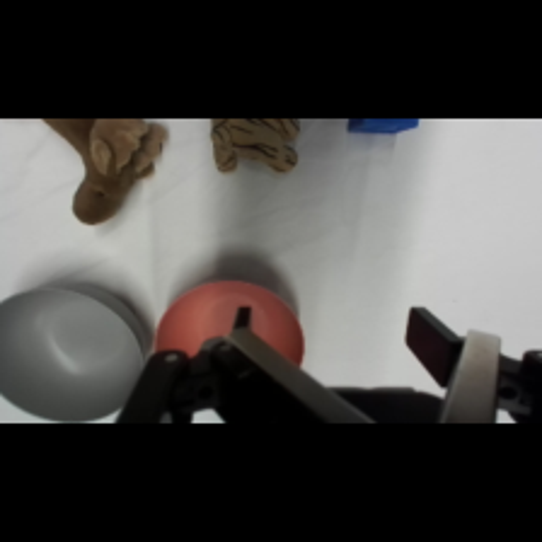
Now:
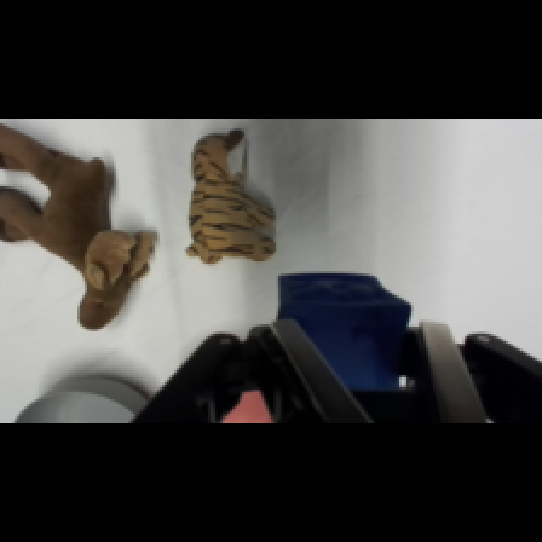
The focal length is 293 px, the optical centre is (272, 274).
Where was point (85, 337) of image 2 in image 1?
[74, 239]
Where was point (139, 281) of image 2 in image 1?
[141, 182]
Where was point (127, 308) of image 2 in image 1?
[125, 210]
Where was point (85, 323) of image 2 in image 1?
[81, 213]
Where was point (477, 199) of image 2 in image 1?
[497, 147]
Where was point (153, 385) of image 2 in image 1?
[143, 302]
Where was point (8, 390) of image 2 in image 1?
out of view
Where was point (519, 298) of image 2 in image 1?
[513, 254]
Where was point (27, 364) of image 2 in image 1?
[3, 262]
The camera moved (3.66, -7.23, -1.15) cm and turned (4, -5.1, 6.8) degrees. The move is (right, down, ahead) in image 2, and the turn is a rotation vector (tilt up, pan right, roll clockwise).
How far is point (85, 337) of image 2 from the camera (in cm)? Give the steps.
Same point in image 1: (74, 239)
Lens distortion: small
With the camera's turn undone = (74, 239) rotated by (-4, 5.1, -6.8) degrees = (109, 282)
Shift in y = 282 − 337 = -55 px
Pixels from centre = 282 − 274 = 8 px
Depth = (focal length × move down − pixels from centre × move ahead) / shift = (293 × (-7.23) − 8 × (-1.15)) / (-55) = (-2118.39 − (-9.2)) / (-55) = -2109.19 / (-55) = 38.3 cm
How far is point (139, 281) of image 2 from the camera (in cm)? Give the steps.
Same point in image 1: (141, 182)
Lens distortion: small
With the camera's turn undone = (141, 182) rotated by (-4, 5.1, -6.8) degrees = (165, 221)
Shift in y = 221 − 281 = -60 px
Pixels from centre = 221 − 274 = -53 px
Depth = (focal length × move down − pixels from centre × move ahead) / shift = (293 × (-7.23) − (-53) × (-1.15)) / (-60) = (-2118.39 − 60.95) / (-60) = -2179.34 / (-60) = 36.3 cm
